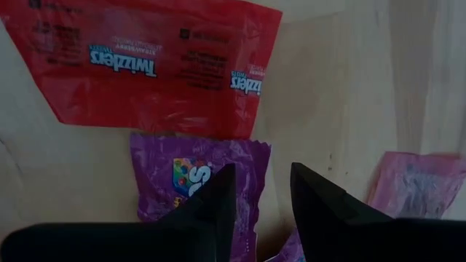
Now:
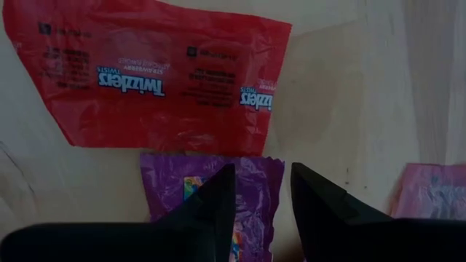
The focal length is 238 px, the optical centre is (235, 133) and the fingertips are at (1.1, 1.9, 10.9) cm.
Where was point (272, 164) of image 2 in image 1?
[259, 148]
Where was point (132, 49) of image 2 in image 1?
[125, 28]
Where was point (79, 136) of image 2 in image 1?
[68, 114]
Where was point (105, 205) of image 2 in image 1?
[93, 184]
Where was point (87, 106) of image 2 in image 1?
[77, 84]
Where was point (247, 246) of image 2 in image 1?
[235, 227]
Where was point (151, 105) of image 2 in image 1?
[143, 85]
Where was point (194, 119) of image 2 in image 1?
[185, 101]
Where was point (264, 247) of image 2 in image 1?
[249, 227]
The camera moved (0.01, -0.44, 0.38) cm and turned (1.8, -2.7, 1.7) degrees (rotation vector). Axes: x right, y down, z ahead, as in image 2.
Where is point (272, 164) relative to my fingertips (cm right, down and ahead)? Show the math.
Same point in image 1: (259, 148)
Lens distortion: small
Corrected for the turn = (259, 148) rotated by (-1.8, 2.7, -1.7) degrees = (271, 155)
Disparity in y = 155 - 164 = -9 px, too small to triangulate
Depth ≈ 11.6 cm
Right of the camera = (x - centre x) * depth / focal length = (272 - 235) * 11.6 / 238 = 1.8 cm
Down from the camera = (y - centre y) * depth / focal length = (164 - 133) * 11.6 / 238 = 1.5 cm
From the fingertips = (right, down, depth) - fingertips = (1.8, 1.5, 11.6) - (1.1, 1.9, 10.9) = (0.7, -0.4, 0.7) cm
Is that point where the fingertips would close? maybe
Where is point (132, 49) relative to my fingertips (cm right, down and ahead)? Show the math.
Same point in image 1: (125, 28)
Lens distortion: small
Corrected for the turn = (125, 28) rotated by (-1.8, 2.7, -1.7) degrees = (137, 42)
Disparity in y = 42 - 49 = -7 px, too small to triangulate
Depth ≈ 9.5 cm
Right of the camera = (x - centre x) * depth / focal length = (132 - 235) * 9.5 / 238 = -4.1 cm
Down from the camera = (y - centre y) * depth / focal length = (49 - 133) * 9.5 / 238 = -3.4 cm
From the fingertips = (right, down, depth) - fingertips = (-4.1, -3.4, 9.5) - (1.1, 1.9, 10.9) = (-5.2, -5.3, -1.4) cm
Is that point where the fingertips would close? no
